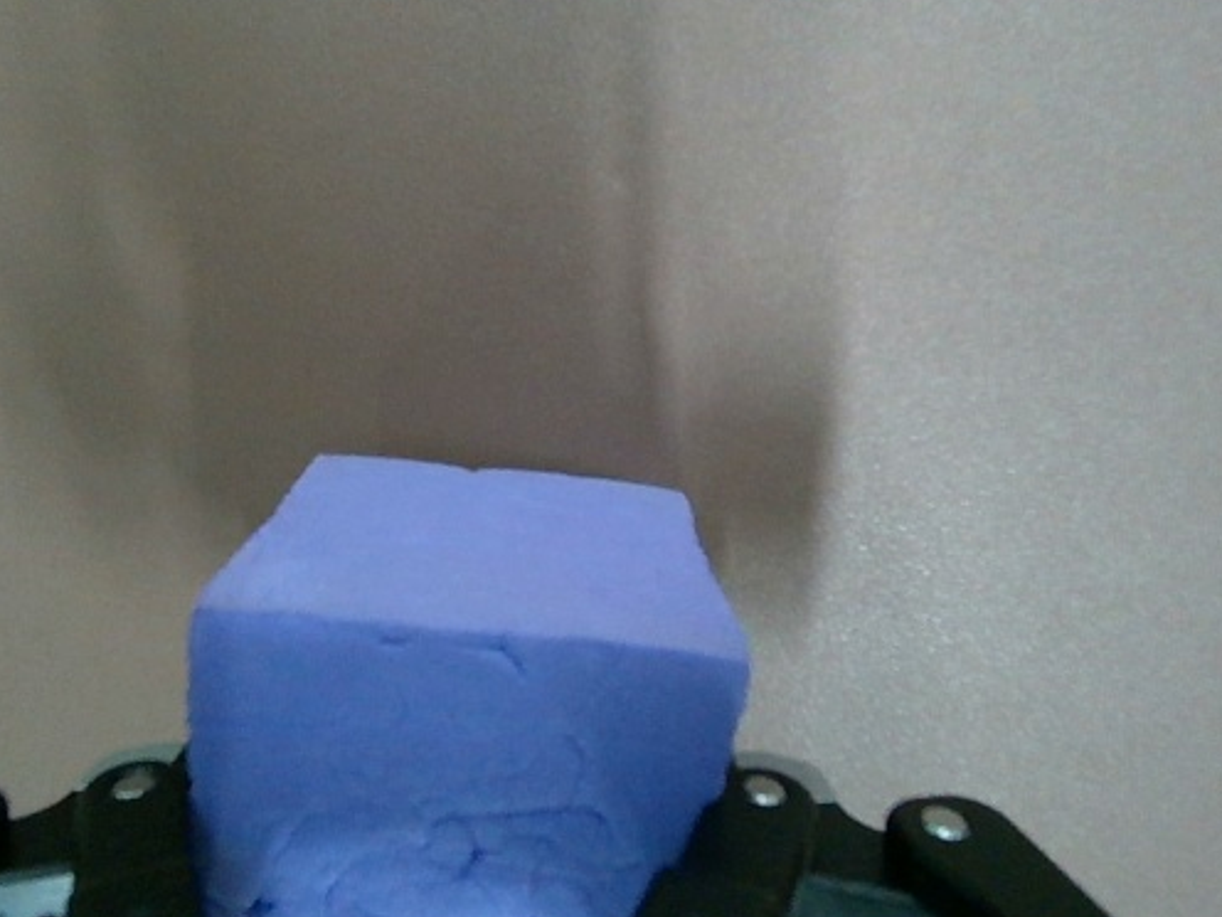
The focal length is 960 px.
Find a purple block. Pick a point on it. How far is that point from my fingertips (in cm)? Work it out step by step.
Where the fingertips would meet: pixel (475, 729), depth ~ 16.4 cm
Purple block: pixel (469, 679), depth ~ 10.2 cm
Ahead = object depth - fingertip depth = 10.2 - 16.4 = -6.2 cm
Right of the fingertips ~ 0.3 cm
Down from the fingertips ~ -2.9 cm
Straight-line distance = sqrt(ahead**2 + right**2 + down**2) = sqrt((-6.2)**2 + 0.3**2 + (-2.9)**2) = 6.9 cm
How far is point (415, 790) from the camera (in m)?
0.105
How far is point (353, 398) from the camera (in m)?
0.164
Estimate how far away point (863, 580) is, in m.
0.156
